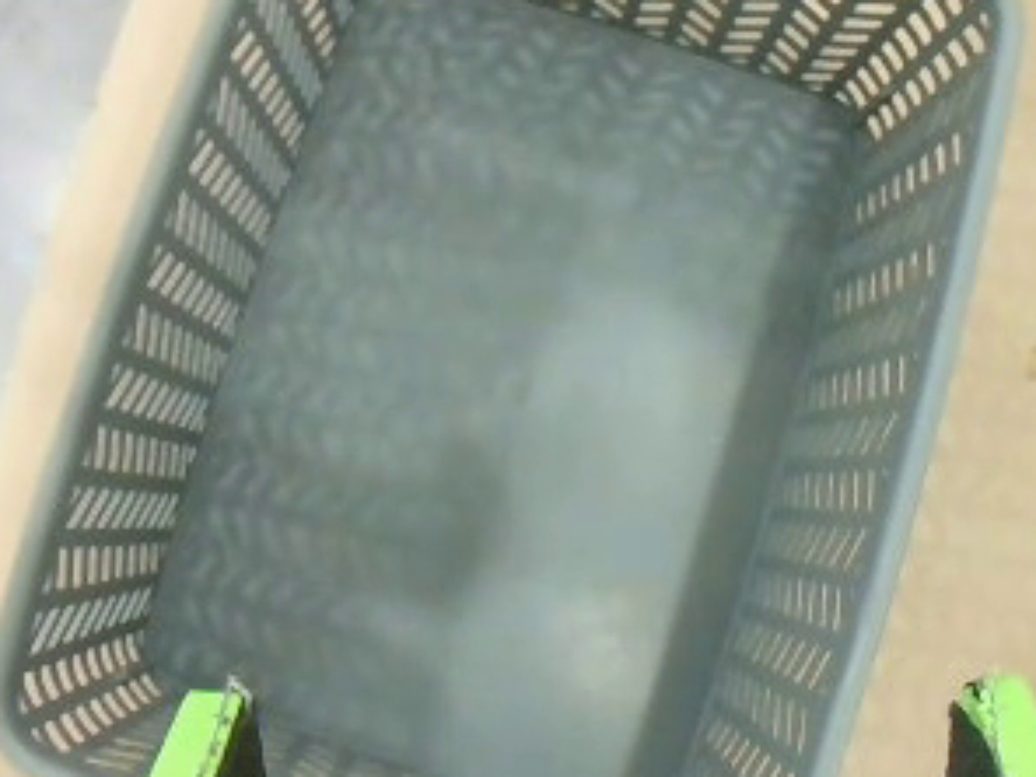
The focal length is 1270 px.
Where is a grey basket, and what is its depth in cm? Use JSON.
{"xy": [544, 271], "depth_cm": 45.7}
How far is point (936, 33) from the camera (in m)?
0.394
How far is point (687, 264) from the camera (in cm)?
46.1
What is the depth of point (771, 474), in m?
0.453
